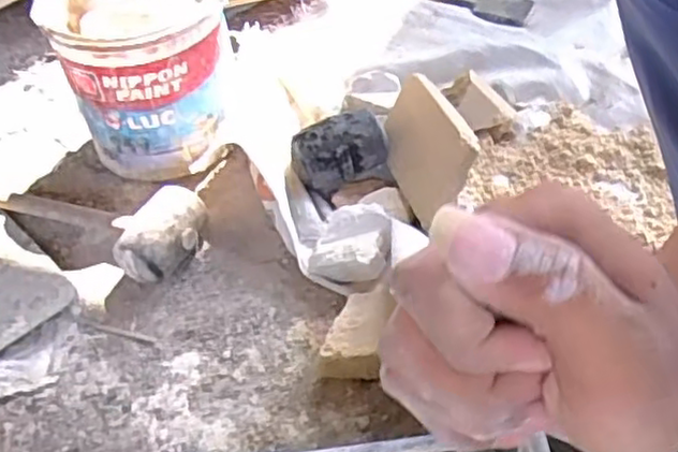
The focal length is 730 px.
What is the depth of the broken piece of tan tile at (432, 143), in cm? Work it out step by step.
Edge pixels: (415, 74), (425, 231)
Real span ≈ 16.5 cm
Span in pixels = √((425 − 415)² + (231 − 74)²) = 157 px
Distance from the camera = focal length × real span / span in pixels = 730 × 16.5 / 157 = 76.7 cm
